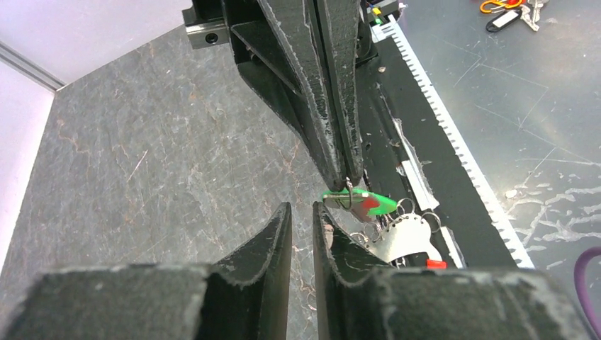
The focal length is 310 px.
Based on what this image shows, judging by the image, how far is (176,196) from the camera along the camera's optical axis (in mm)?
506

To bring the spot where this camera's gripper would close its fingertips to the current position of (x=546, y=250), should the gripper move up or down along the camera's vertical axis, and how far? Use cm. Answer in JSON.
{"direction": "down", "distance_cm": 6.0}

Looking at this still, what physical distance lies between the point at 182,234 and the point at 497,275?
49.1 cm

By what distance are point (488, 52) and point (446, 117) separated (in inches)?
4.62

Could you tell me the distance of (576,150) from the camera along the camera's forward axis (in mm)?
330

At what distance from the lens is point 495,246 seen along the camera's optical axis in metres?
0.317

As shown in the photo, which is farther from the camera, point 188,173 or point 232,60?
point 232,60

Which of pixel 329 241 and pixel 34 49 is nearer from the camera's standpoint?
pixel 329 241

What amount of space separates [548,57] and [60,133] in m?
0.953

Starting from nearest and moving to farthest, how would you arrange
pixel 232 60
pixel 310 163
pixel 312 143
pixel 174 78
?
pixel 312 143 → pixel 310 163 → pixel 232 60 → pixel 174 78

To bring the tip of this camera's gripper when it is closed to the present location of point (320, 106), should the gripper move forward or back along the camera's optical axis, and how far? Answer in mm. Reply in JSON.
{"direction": "back", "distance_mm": 44}

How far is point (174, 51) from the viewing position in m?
0.699

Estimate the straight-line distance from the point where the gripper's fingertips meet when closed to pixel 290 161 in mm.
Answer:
310

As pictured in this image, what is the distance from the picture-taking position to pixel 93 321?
0.099ft

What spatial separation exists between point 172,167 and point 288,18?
0.501m

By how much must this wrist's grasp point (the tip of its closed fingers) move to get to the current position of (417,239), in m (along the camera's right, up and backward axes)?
(0.129, -0.060, -0.198)

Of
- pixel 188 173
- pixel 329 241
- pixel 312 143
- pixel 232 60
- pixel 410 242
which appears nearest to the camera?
pixel 329 241

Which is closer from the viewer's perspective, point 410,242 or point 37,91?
point 410,242

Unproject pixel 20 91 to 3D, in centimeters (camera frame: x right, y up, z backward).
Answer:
(-71.6, 20.0, -76.5)

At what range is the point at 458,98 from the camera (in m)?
0.404

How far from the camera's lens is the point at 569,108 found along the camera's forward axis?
35.1cm

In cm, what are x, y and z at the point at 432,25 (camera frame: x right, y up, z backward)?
(19.7, 22.5, -47.1)

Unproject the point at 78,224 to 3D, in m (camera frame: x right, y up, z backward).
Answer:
(-0.420, -0.099, -0.562)

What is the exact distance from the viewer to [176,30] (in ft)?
2.414

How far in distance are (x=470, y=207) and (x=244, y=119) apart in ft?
1.211

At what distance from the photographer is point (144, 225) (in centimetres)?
50.3

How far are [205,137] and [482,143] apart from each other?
0.430 meters
